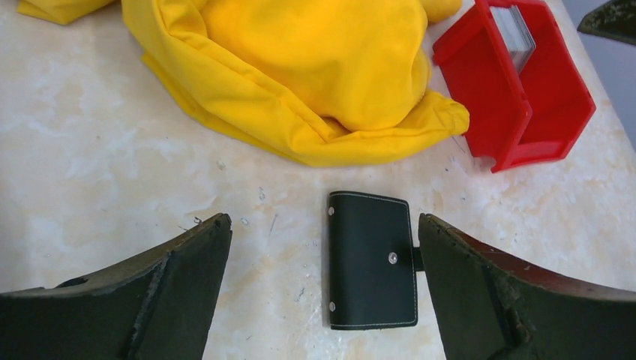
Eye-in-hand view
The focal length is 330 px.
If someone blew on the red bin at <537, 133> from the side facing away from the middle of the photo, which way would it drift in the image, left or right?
Left
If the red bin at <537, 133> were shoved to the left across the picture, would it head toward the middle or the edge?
The middle
